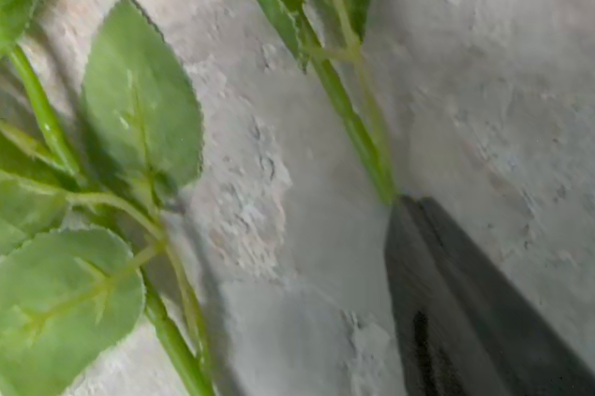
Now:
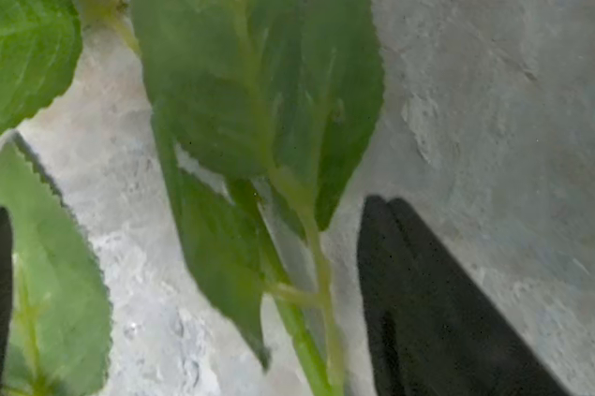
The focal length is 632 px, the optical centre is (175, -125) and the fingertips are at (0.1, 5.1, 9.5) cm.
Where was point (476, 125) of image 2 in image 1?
out of view
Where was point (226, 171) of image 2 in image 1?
out of view
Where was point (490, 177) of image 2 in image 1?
[506, 9]
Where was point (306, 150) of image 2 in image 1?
out of view
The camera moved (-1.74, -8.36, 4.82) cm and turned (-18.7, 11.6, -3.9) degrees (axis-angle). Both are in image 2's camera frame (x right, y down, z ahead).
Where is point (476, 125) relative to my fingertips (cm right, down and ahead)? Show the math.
In image 1: out of view, so can't triangulate
Estimated depth ~ 14.2 cm
Right of the camera ~ 6.8 cm
Down from the camera ~ 5.3 cm
Offset = (right, down, depth) - fingertips = (6.8, 5.3, 14.2) - (0.1, 5.1, 9.5) = (6.7, 0.2, 4.7) cm
Would closing now pinch that exact spot? no
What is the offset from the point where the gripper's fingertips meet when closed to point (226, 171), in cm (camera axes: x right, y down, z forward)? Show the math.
In image 1: out of view, so can't triangulate
Estimated depth ~ 11.9 cm
Right of the camera ~ 1.0 cm
Down from the camera ~ 5.2 cm
Offset = (right, down, depth) - fingertips = (1.0, 5.2, 11.9) - (0.1, 5.1, 9.5) = (0.9, 0.1, 2.4) cm
Would closing now pinch that exact spot? no
